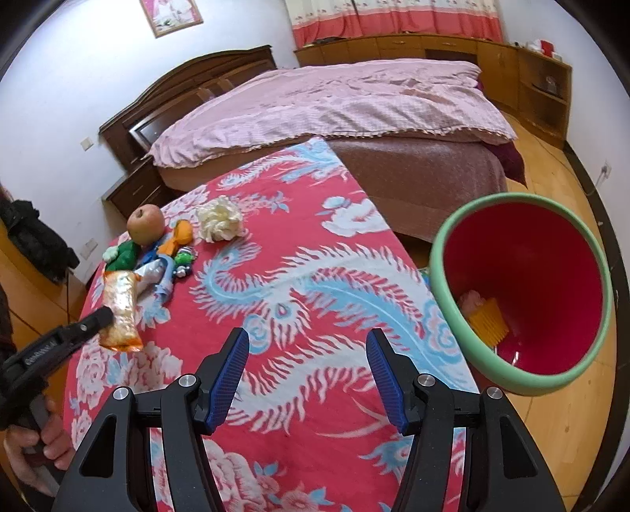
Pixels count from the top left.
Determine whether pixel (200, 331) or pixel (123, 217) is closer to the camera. pixel (200, 331)
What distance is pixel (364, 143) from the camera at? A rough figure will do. about 59cm
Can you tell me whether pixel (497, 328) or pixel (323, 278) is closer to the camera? pixel (323, 278)
